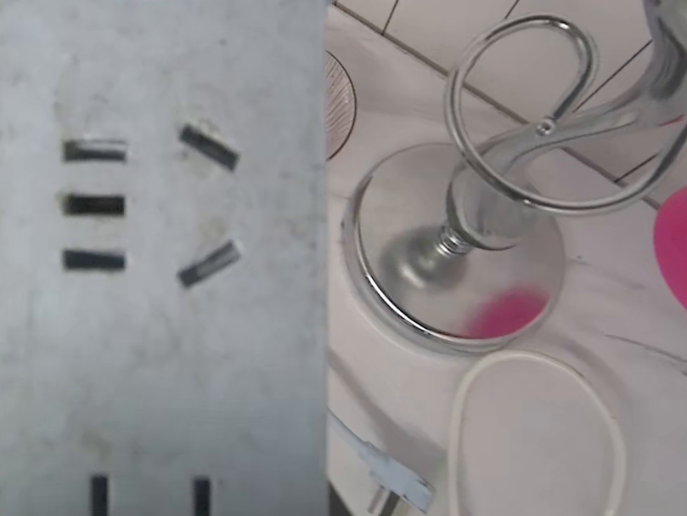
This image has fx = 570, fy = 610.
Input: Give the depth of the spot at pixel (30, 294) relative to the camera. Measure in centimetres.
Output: I'd estimate 6.9cm.
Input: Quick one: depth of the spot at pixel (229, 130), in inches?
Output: Around 3.0in.
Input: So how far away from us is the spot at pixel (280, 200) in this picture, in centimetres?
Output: 8.1cm, roughly.
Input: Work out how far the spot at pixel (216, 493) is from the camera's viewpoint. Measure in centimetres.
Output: Maybe 8.1cm.
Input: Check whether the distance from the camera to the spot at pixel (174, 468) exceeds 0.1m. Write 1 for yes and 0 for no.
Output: 0
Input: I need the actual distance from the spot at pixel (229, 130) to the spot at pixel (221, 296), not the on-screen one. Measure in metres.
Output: Roughly 0.021m in a straight line.
